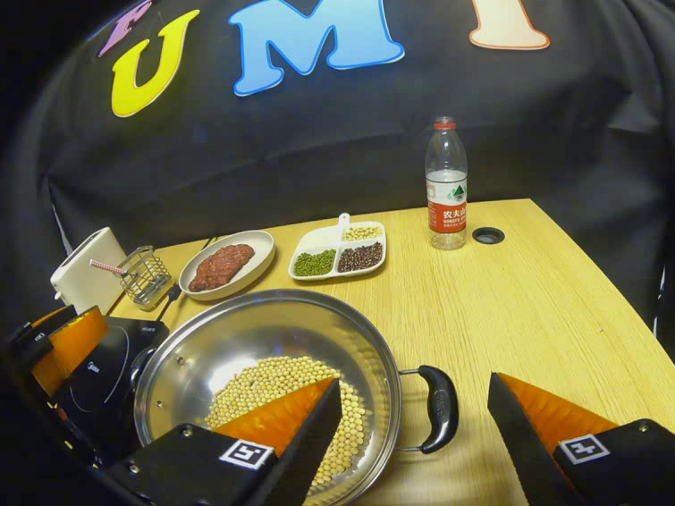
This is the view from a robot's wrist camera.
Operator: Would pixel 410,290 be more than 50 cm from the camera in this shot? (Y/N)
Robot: N
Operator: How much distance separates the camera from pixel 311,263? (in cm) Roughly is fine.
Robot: about 46 cm
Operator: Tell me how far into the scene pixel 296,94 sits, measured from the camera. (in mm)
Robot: about 487 mm
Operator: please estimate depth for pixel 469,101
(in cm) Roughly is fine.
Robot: about 42 cm
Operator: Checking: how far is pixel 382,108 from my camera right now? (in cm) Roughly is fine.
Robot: about 48 cm
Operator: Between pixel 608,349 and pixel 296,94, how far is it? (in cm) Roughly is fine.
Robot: about 67 cm
